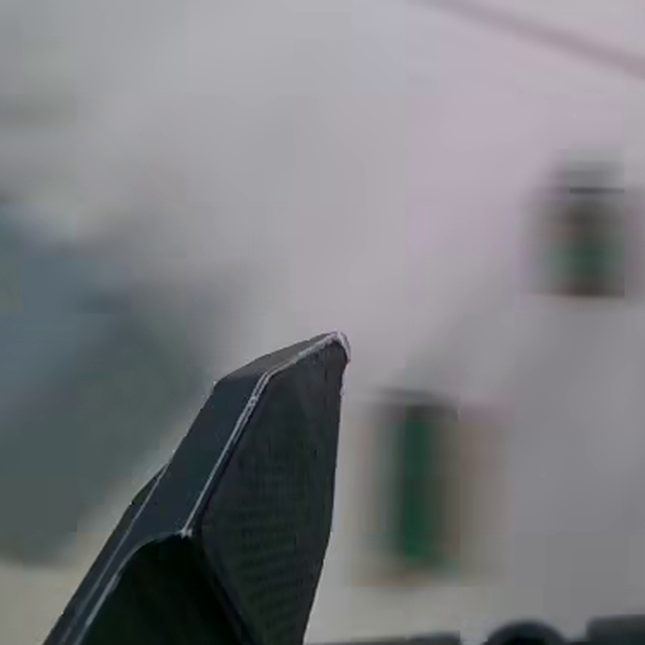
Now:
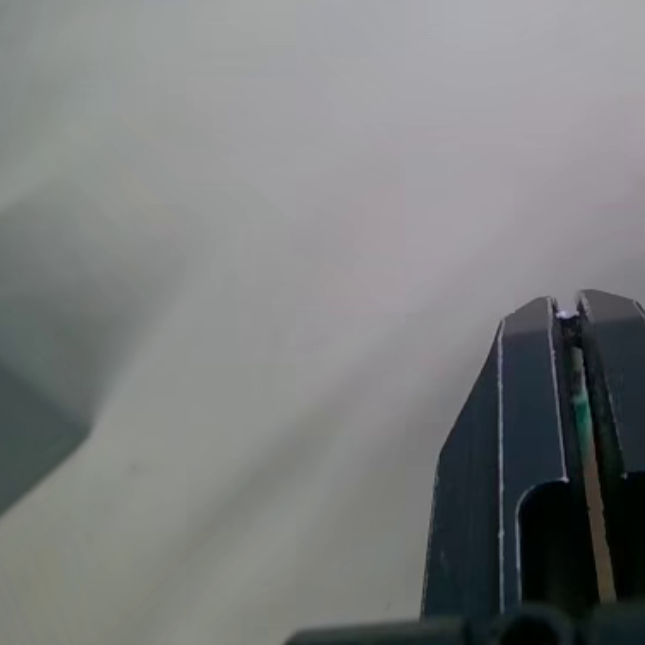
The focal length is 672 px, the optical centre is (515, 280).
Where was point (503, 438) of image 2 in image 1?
on the gripper
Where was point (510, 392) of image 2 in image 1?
on the gripper
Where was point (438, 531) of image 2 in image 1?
on the gripper
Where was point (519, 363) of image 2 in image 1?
on the gripper
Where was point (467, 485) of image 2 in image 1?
on the gripper
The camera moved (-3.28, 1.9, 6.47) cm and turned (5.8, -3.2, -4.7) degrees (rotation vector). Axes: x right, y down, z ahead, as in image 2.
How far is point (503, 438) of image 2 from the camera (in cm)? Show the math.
In image 1: it moves with the camera, so can't triangulate
Depth by eye ≈ 7.0 cm
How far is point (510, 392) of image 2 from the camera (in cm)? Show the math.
In image 1: it moves with the camera, so can't triangulate
Depth by eye ≈ 7.5 cm
